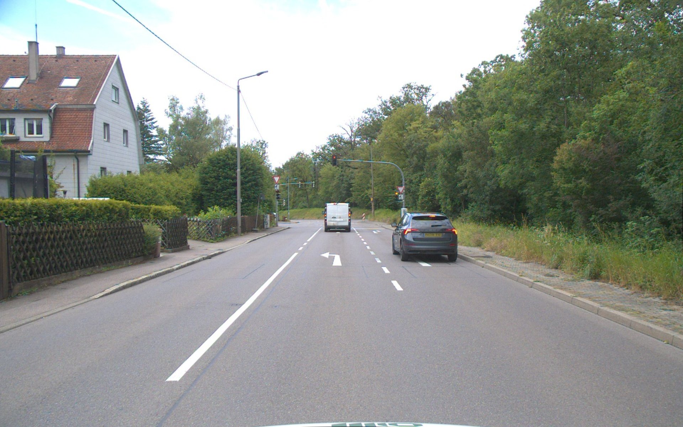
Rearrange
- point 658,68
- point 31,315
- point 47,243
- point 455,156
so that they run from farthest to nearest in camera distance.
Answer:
point 455,156, point 658,68, point 47,243, point 31,315

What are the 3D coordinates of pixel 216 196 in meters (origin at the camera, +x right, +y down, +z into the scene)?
(-8.65, -0.82, 38.06)

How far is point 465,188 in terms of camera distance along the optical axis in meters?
50.9

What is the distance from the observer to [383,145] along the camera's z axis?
229 feet

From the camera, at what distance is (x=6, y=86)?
39.4 metres

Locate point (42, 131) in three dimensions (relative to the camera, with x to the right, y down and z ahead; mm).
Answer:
(-21051, -5205, 39735)

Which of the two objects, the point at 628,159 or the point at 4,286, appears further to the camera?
the point at 628,159

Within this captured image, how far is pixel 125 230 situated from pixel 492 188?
94.6 feet

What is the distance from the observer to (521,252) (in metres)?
17.6

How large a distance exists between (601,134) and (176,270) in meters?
17.2

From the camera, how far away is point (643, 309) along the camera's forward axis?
861 cm

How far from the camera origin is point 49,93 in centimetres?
3825

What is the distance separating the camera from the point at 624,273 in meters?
11.3

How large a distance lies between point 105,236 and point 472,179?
1200 inches

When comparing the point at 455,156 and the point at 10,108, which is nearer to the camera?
the point at 10,108

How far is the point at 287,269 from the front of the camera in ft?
49.6

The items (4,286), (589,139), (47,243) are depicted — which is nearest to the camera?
(4,286)

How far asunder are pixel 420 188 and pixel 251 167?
25656 millimetres

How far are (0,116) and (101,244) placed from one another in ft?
92.6

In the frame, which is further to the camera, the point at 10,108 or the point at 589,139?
the point at 10,108

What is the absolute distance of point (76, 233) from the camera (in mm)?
13173

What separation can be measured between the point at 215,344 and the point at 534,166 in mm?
23638

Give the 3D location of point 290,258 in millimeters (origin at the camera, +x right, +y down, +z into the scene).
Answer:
(-1850, 1502, 18713)
